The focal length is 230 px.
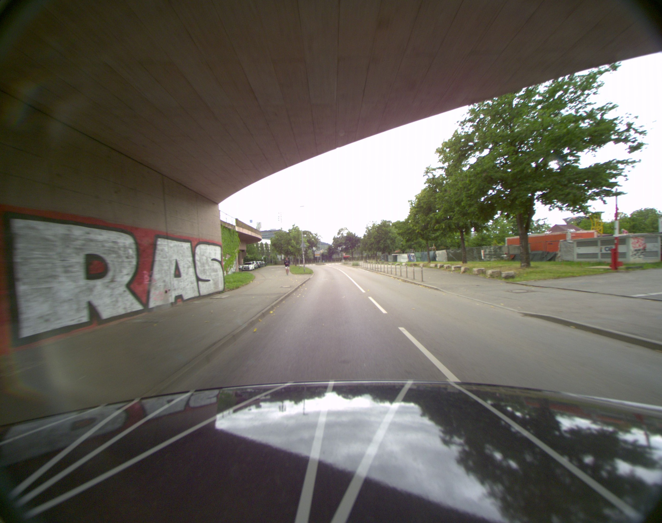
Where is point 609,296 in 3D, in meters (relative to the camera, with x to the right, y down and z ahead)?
(8.70, 1.00, 7.31)

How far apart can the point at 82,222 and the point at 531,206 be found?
67.9ft

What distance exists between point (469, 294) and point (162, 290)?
11.4 m

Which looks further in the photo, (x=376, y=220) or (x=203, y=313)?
(x=376, y=220)

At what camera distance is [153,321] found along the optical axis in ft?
21.7

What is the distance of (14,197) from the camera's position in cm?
411

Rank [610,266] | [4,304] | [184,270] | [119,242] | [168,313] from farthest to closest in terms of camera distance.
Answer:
[610,266], [184,270], [168,313], [119,242], [4,304]

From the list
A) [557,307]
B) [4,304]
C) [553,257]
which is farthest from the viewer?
[553,257]

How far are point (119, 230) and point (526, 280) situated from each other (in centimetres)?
1584

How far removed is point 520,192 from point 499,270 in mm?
5837

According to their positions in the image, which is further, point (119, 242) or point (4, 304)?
point (119, 242)

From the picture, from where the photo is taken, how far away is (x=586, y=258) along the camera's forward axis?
15.4m

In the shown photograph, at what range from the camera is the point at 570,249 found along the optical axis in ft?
60.0

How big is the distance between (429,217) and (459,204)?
21.0 ft

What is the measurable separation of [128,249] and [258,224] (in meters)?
49.7

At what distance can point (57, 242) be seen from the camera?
4715 mm

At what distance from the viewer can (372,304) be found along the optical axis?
28.2 ft

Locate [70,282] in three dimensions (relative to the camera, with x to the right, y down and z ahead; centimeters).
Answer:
(-551, 38, 489)

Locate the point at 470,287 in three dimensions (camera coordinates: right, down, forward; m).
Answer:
(6.55, 1.13, 11.05)

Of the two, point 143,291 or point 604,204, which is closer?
point 143,291

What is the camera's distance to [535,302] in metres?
7.31

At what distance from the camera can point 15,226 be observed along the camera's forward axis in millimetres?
4085

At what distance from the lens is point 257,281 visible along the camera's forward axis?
1879cm
